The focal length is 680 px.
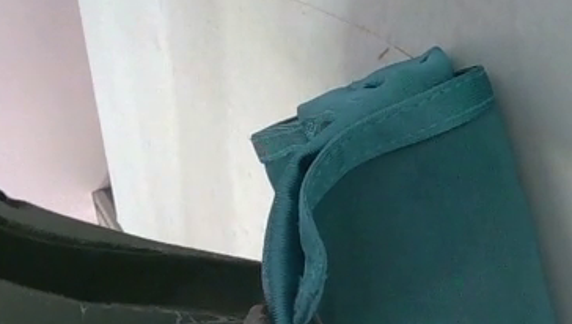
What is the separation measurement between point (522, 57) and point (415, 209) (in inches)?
1.56

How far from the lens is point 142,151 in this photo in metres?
0.47

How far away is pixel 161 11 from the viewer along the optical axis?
0.35 metres

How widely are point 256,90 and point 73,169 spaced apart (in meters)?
0.44

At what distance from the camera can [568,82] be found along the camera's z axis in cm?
13.8

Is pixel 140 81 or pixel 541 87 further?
pixel 140 81

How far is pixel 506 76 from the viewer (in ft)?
0.50

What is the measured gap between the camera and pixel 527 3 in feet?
0.47

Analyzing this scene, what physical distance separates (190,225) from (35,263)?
246 millimetres

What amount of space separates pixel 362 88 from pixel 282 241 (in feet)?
0.17

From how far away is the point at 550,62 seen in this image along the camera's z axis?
0.14 meters

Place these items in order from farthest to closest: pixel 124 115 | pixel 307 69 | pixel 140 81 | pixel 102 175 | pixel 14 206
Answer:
pixel 102 175, pixel 124 115, pixel 140 81, pixel 307 69, pixel 14 206

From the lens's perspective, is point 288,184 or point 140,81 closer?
point 288,184

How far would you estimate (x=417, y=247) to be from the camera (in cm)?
15.2

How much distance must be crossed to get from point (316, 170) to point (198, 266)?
2.60 inches

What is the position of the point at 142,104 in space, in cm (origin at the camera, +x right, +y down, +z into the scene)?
(-9.1, -3.5, 43.6)

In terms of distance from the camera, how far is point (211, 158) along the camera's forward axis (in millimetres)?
344

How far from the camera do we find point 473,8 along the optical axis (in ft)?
0.52

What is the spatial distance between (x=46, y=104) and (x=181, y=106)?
30.5 centimetres

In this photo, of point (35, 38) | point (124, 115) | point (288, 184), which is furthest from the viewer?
point (35, 38)

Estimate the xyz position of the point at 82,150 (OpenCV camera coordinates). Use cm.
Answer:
(-19.8, -1.0, 66.6)

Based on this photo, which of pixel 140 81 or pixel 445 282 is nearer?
pixel 445 282

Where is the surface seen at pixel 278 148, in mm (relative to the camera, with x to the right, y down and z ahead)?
(-2, -3, 160)
